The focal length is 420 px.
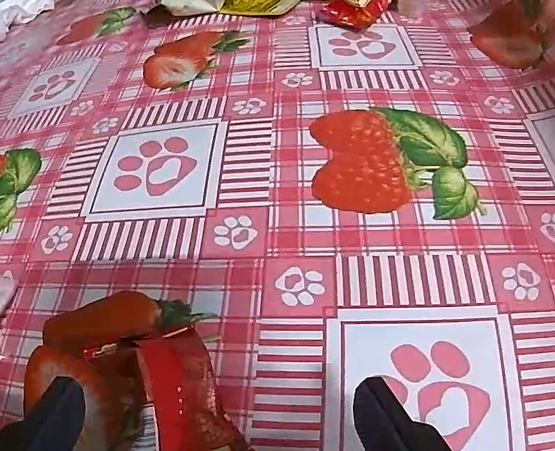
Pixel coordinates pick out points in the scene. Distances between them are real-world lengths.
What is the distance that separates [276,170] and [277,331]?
3.37 inches

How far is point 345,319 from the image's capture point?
15.7cm

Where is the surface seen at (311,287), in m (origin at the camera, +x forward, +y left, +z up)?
(0.167, -0.014, -0.025)

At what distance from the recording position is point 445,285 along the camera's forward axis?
0.161m

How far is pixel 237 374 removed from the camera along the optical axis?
0.147m

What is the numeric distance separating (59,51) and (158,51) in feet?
0.446

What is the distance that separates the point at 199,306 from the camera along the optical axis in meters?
0.166

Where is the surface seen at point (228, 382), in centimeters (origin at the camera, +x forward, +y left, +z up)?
(14.5, 1.7, -5.8)

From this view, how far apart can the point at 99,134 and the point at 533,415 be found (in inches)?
10.95

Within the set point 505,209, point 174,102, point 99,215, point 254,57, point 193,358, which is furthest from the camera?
point 254,57

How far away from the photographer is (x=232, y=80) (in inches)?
10.58

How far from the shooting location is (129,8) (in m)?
0.397

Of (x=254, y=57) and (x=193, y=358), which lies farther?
(x=254, y=57)

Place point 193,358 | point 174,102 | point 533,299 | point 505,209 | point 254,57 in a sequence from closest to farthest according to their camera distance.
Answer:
point 193,358
point 533,299
point 505,209
point 174,102
point 254,57

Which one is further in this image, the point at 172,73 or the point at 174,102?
the point at 172,73

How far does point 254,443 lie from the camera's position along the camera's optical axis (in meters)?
0.130

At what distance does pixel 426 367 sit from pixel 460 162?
0.110 meters

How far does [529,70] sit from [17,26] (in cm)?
60.9

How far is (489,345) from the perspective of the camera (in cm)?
14.3

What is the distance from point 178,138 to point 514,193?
18.4 cm

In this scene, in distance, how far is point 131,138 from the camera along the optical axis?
0.240 metres

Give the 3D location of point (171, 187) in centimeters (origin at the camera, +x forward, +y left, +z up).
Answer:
(20.9, 5.4, 2.0)

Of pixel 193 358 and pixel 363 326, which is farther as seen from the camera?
pixel 363 326
